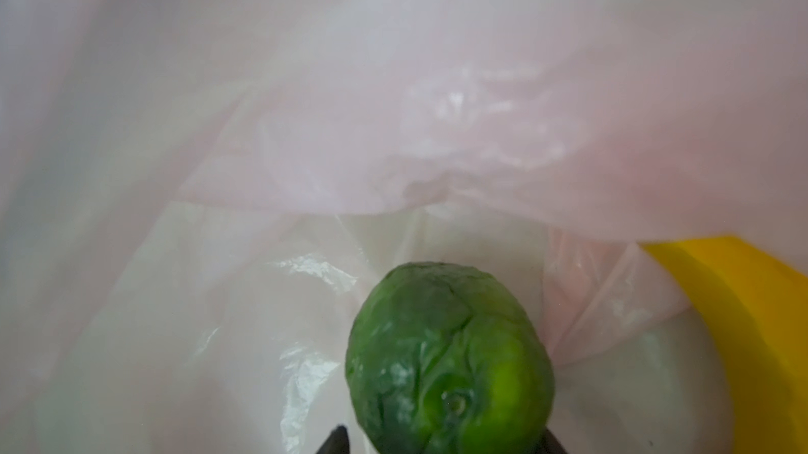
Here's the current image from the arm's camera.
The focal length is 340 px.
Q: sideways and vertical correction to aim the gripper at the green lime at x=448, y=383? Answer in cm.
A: 0.3 centimeters right; 3.1 centimeters up
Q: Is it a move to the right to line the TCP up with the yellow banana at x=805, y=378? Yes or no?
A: Yes
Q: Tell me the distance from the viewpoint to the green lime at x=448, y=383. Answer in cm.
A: ~7.4 centimeters
